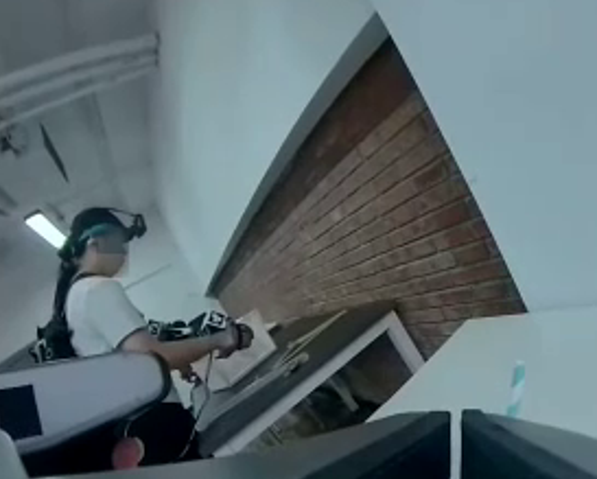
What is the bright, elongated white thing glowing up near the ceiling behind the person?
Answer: It is a ceiling light.
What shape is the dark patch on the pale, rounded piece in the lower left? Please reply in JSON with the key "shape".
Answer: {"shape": "rectangle"}
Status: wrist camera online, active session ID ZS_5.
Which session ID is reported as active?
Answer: ZS_5
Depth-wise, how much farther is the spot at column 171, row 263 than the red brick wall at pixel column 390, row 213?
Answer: 4.1 m more distance.
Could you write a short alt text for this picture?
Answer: A tilted view of a person in a cap and white top holding equipment beside a work surface in front of a brick wall.
